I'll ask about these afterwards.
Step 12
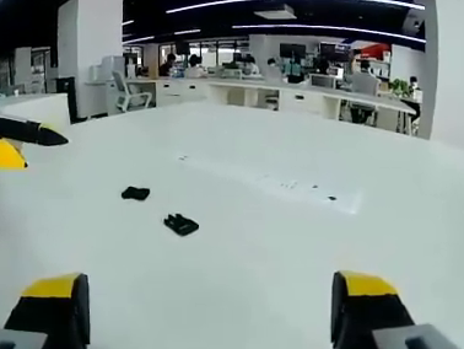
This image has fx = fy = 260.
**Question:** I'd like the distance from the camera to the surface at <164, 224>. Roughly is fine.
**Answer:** Around 0.23 m.

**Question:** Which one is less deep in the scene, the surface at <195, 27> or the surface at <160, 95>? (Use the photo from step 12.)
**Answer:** The surface at <160, 95>.

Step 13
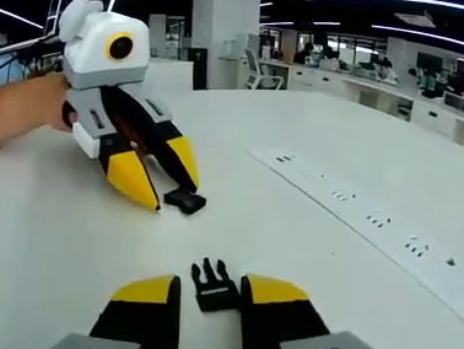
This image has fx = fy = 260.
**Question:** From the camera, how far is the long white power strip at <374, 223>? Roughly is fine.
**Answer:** Around 0.18 m.

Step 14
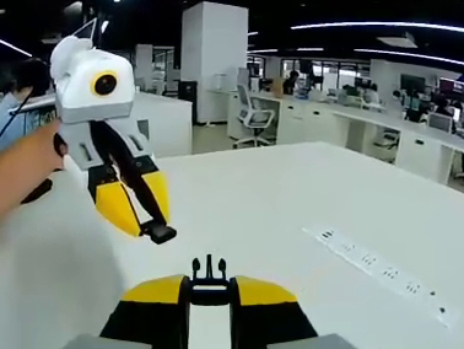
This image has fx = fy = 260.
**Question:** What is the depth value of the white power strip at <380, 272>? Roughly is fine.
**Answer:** Around 0.30 m.

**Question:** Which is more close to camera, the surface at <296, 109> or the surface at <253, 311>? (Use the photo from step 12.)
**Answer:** The surface at <253, 311>.

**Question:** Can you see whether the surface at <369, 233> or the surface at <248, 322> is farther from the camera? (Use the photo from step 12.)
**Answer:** The surface at <369, 233>.

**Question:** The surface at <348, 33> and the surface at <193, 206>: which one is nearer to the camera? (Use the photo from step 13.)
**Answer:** The surface at <193, 206>.

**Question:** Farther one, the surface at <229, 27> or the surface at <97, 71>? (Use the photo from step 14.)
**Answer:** The surface at <229, 27>.

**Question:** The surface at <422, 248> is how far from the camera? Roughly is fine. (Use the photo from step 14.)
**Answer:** Around 0.34 m.

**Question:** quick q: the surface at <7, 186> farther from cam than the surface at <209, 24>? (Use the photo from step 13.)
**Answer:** No.

